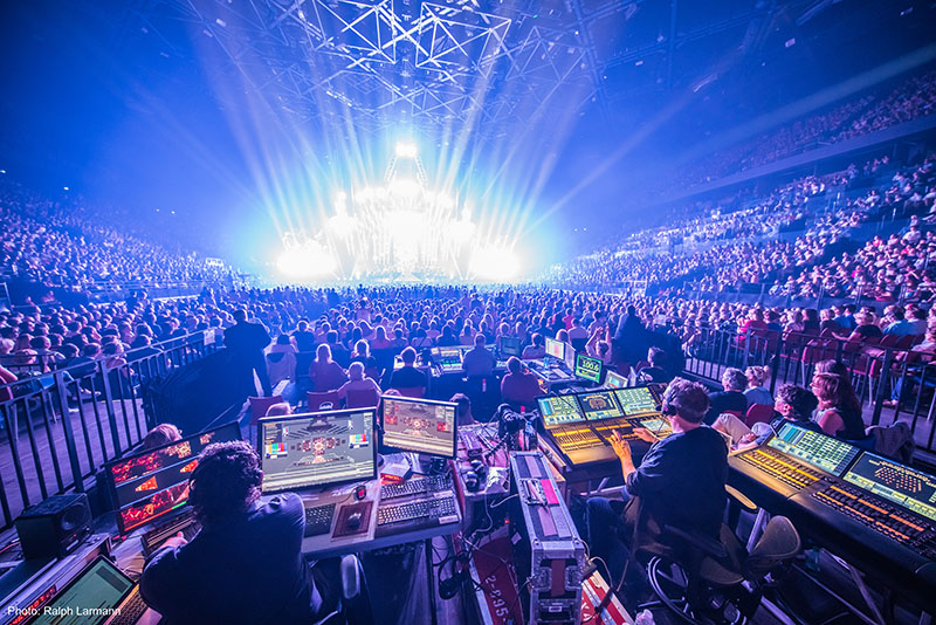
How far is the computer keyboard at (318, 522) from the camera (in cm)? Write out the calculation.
Opposite edges: (320, 505), (320, 535)
Physical size ≈ 25.7 cm
Apparent size = 535 - 505 = 30 px
Focal length ≈ 330 px
Distance from the camera = focal length * physical size / apparent size = 330 * 25.7 / 30 = 282.7 cm
